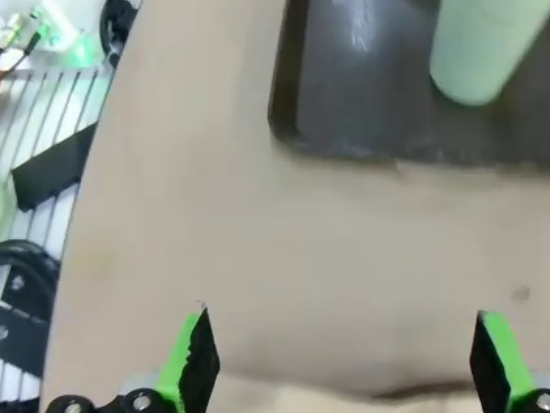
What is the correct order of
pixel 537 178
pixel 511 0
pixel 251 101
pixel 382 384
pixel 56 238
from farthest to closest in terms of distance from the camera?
pixel 56 238 > pixel 251 101 > pixel 537 178 > pixel 382 384 > pixel 511 0

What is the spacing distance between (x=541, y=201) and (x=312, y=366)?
0.22 m

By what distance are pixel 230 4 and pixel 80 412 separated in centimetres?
42.4

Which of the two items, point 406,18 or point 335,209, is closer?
point 335,209

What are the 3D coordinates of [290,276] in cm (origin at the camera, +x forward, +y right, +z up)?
(33.5, 1.1, -5.0)

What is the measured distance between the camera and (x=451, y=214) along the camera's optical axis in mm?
338

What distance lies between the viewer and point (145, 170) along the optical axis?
0.38m

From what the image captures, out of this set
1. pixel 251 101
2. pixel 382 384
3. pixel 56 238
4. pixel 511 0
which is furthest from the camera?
pixel 56 238

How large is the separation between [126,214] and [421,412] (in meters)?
0.26

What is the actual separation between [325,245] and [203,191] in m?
0.10

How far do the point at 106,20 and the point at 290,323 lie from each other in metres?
0.50

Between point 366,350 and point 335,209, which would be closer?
point 366,350

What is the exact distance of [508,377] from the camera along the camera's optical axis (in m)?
0.09

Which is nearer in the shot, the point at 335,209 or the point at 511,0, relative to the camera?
the point at 511,0

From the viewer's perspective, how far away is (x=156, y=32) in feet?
1.43

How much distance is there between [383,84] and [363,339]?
0.21 meters

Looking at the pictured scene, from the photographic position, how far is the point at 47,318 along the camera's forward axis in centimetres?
47.8

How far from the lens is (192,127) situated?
0.39 meters

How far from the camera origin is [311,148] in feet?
1.16

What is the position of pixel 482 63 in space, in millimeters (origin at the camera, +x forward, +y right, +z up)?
(316, 152, 106)

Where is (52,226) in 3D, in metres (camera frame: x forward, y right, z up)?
(0.535, -0.271, -0.026)

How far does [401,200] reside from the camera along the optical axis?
13.64 inches

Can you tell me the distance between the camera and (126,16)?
598 millimetres
